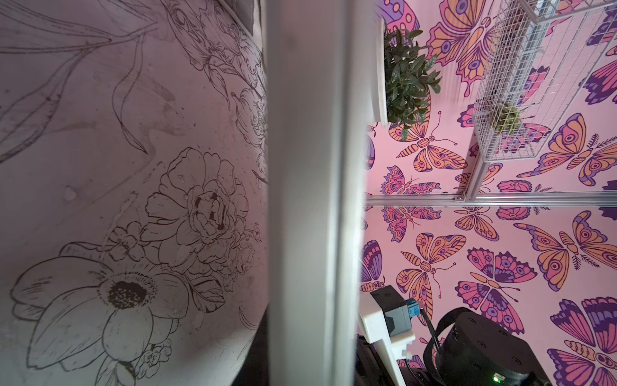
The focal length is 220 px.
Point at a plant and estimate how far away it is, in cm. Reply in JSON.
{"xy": [408, 79], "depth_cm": 32.6}
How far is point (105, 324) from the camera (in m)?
0.125
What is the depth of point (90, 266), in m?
0.120
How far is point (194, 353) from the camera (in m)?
0.175
